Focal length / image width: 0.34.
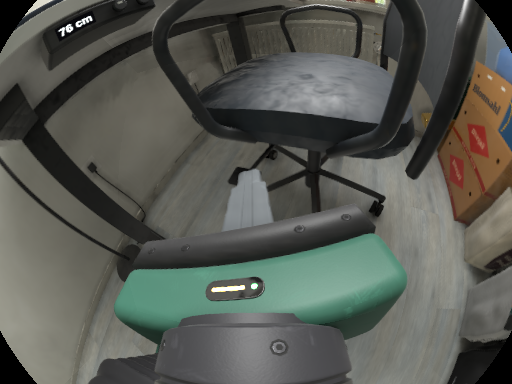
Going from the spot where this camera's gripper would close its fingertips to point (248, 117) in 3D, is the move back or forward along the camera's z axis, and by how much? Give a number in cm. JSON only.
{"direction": "forward", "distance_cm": 7.3}

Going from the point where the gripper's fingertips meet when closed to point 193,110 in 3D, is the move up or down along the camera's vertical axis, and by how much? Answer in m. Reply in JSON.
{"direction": "up", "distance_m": 0.107}

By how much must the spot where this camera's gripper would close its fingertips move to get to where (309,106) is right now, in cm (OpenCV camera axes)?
(8.1, -11.0, 3.6)

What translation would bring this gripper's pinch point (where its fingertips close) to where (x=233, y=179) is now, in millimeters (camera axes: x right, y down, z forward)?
(-40, -13, 160)

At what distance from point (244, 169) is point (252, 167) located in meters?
0.017

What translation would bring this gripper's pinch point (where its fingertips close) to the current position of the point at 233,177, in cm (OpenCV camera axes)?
(-4.0, -1.7, 16.3)

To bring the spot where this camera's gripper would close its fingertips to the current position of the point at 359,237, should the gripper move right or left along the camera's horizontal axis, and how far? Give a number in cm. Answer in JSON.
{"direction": "right", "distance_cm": 4.2}

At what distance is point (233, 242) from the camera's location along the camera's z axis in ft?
0.228

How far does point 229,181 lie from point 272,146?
122 millimetres

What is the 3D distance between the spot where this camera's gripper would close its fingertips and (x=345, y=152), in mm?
131

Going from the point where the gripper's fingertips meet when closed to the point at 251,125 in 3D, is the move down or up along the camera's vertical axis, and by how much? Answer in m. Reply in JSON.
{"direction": "up", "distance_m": 0.093}

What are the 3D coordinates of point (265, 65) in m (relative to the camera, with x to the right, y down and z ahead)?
(0.025, -0.331, 0.376)

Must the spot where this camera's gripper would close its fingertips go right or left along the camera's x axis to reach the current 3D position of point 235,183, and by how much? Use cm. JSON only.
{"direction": "left", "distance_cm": 3.5}

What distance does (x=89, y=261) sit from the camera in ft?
1.791

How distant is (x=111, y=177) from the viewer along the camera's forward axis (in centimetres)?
63.7

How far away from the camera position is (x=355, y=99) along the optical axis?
207 millimetres

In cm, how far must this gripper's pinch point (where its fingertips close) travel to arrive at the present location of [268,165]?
71.9

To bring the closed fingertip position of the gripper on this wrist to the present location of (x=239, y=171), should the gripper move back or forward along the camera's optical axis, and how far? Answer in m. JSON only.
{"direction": "forward", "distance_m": 0.170}

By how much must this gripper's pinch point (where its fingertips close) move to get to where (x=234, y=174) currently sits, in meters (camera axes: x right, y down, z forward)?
(-0.039, -0.024, 0.168)
